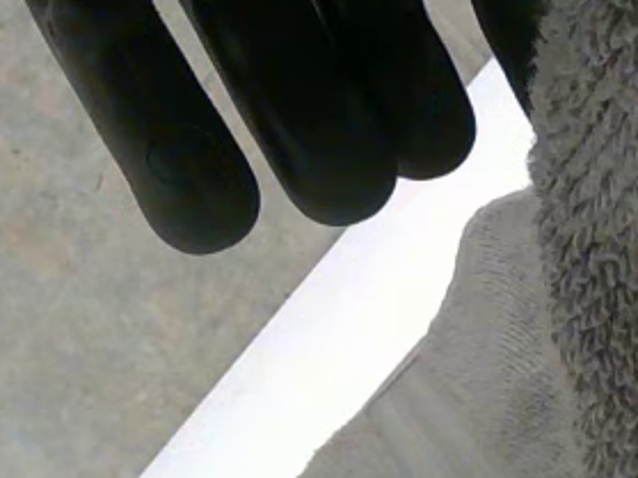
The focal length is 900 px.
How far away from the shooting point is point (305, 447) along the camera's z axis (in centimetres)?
44.2

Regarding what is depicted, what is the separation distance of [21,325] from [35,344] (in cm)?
1.5

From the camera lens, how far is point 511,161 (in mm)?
483

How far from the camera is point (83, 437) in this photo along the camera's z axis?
0.640m

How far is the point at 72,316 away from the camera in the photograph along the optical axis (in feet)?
2.063

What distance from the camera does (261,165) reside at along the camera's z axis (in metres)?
0.649

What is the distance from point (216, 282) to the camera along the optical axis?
2.127ft

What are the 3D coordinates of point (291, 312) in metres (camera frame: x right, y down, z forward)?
(-0.018, 0.051, 0.631)

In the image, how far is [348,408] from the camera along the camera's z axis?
1.423 ft

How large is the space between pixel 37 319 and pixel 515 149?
13.36 inches

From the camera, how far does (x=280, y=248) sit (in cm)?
65.6

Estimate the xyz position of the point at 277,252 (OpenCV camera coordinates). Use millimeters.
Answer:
(-28, 10, 656)

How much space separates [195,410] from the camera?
0.654m

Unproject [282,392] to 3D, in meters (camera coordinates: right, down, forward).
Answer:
(-0.020, 0.089, 0.528)

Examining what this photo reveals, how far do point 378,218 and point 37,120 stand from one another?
23.1 cm
